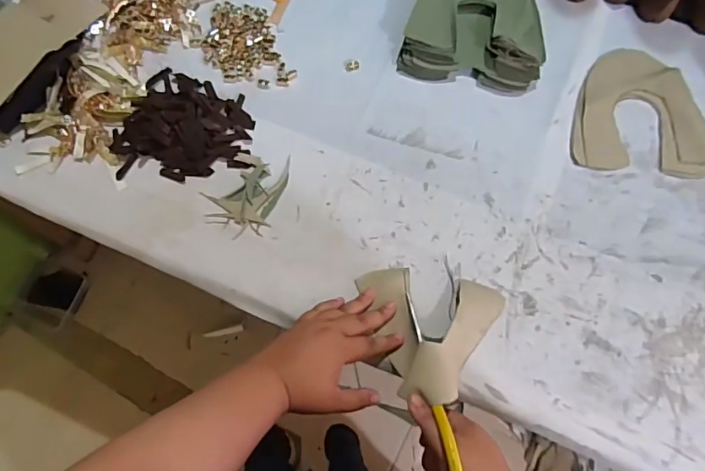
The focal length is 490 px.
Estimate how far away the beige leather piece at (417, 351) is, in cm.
52.4
